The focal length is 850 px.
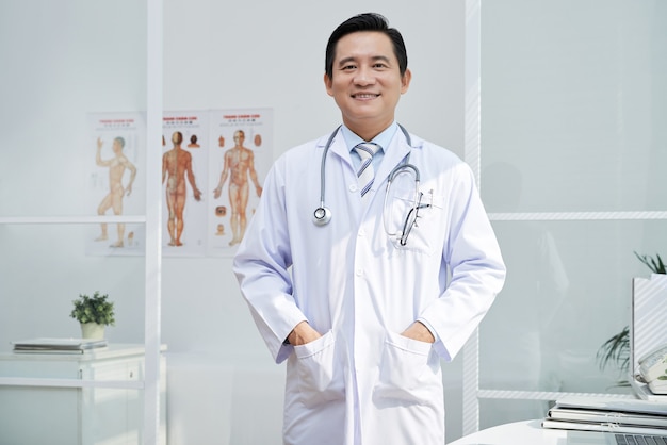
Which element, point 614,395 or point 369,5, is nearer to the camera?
point 614,395

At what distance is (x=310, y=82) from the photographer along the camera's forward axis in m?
5.44

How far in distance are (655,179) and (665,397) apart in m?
1.32

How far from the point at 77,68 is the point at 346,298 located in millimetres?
2027

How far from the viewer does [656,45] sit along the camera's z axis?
3096 millimetres

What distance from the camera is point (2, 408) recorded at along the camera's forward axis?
11.8 feet

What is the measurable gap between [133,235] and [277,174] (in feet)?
4.53

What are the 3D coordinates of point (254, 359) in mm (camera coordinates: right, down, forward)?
(-469, 809, 5008)

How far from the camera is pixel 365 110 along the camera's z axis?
2.18 m

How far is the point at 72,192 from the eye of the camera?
3543 millimetres

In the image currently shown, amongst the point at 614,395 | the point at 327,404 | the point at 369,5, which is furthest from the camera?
the point at 369,5

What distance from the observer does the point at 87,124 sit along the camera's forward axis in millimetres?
3557

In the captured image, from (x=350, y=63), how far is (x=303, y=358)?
0.76m

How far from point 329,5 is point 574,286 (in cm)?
296

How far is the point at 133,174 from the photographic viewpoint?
3.52 metres

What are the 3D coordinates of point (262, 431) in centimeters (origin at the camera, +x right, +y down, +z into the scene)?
(-36, 107, 433)

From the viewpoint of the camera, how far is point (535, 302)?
3.17 metres

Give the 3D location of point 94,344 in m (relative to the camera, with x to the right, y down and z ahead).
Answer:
(-0.99, 0.51, 3.51)

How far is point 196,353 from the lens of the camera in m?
5.27

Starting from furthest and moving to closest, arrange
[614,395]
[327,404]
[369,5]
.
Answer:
[369,5] > [614,395] > [327,404]

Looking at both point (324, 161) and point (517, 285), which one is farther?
point (517, 285)

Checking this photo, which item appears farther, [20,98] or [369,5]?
[369,5]

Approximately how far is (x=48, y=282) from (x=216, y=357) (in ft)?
5.51
